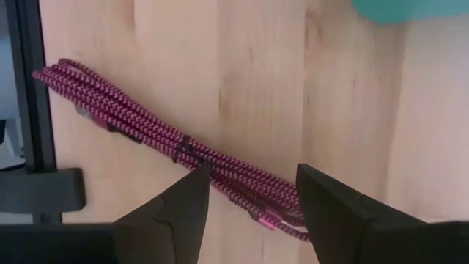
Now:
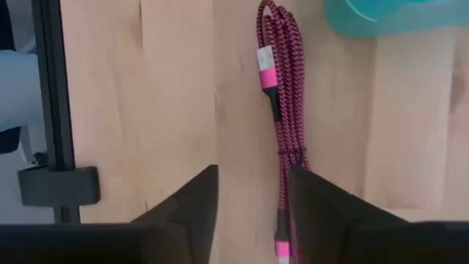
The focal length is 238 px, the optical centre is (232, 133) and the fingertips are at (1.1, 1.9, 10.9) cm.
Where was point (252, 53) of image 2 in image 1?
[262, 38]
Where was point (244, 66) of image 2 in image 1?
[253, 51]
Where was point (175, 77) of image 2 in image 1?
[173, 67]
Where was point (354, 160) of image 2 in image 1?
[376, 164]
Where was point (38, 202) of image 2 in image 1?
[14, 208]
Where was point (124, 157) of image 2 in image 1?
[112, 157]
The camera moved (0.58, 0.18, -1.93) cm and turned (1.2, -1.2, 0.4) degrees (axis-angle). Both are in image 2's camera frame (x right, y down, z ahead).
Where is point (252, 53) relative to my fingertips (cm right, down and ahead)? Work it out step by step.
In image 1: (262, 38)
Lens distortion: small
Corrected for the turn = (262, 38) rotated by (-1.2, 1.2, -0.4) degrees = (266, 43)
Parallax in x = 266 − 252 = 14 px
Pixels from centre = 266 − 232 = 34 px
Depth = (focal length × move right − pixels from centre × move ahead) ÷ parallax = (238 × 0.58 − 34 × (-1.93)) ÷ 14 = (138.04 − (-65.62)) ÷ 14 = 203.66 ÷ 14 = 14.5 cm
Right of the camera = (x − centre x) × depth ÷ focal length = (252 − 232) × 14.5 ÷ 238 = 1.2 cm
Down from the camera = (y − centre y) × depth ÷ focal length = (53 − 133) × 14.5 ÷ 238 = -4.9 cm
Offset = (right, down, depth) − fingertips = (1.2, -4.9, 14.5) − (1.1, 1.9, 10.9) = (0.1, -6.8, 3.6) cm
Between the fingers? no
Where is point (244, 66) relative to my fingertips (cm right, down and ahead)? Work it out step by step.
In image 1: (253, 51)
Lens distortion: small
Corrected for the turn = (253, 51) rotated by (-1.2, 1.2, -0.4) degrees = (257, 56)
Parallax in x = 257 − 244 = 13 px
Pixels from centre = 257 − 232 = 25 px
Depth = (focal length × move right − pixels from centre × move ahead) ÷ parallax = (238 × 0.58 − 25 × (-1.93)) ÷ 13 = (138.04 − (-48.25)) ÷ 13 = 186.29 ÷ 13 = 14.3 cm
Right of the camera = (x − centre x) × depth ÷ focal length = (244 − 232) × 14.3 ÷ 238 = 0.7 cm
Down from the camera = (y − centre y) × depth ÷ focal length = (66 − 133) × 14.3 ÷ 238 = -4.0 cm
Offset = (right, down, depth) − fingertips = (0.7, -4.0, 14.3) − (1.1, 1.9, 10.9) = (-0.4, -5.9, 3.4) cm
Between the fingers? no
